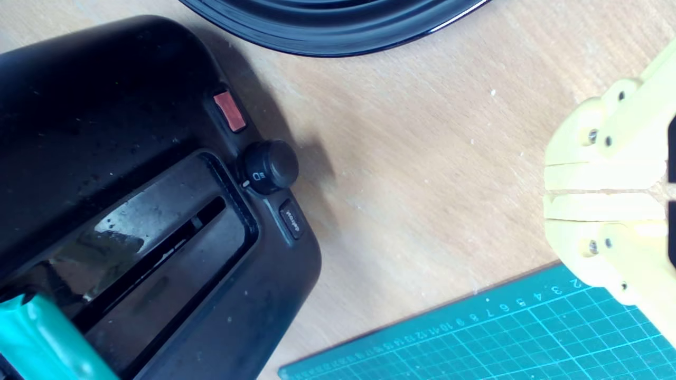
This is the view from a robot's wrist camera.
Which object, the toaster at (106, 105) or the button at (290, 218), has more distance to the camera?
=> The button
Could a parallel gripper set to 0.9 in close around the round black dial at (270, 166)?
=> Nope
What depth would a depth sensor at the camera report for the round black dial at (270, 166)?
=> Approximately 10.1 in
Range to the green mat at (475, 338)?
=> Approximately 13.5 in
